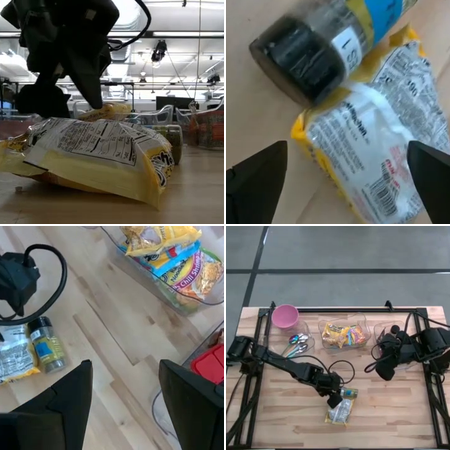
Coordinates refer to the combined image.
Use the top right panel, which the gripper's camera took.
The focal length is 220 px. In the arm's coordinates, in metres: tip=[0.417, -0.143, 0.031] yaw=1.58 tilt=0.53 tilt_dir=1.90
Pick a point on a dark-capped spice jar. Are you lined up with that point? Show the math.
Dark-capped spice jar: at (322, 43)
Going straight down, the gripper lands at: (349, 148)
Error right in the picture ≈ -0.016 m
Error up in the picture ≈ 0.050 m
Picture right, in the arm's axes = (cos(yaw), sin(yaw)) = (cos(1.58), sin(1.58)) = (-0.009, 1.000)
Picture up, in the arm's axes = (-sin(yaw), cos(yaw)) = (-1.000, -0.009)
Move = error right · picture right + error up · picture up = -0.016 · (-0.009, 1.000) + 0.050 · (-1.000, -0.009) = (-0.050, -0.016) m
New position = tip + move = (0.417, -0.143) + (-0.050, -0.016) = (0.367, -0.159) m
Length of the move = √((-0.050)² + (-0.016)²) = 0.052 m
Lined up (within 0.02 m)? 0.052 ≥ 0.02, so no
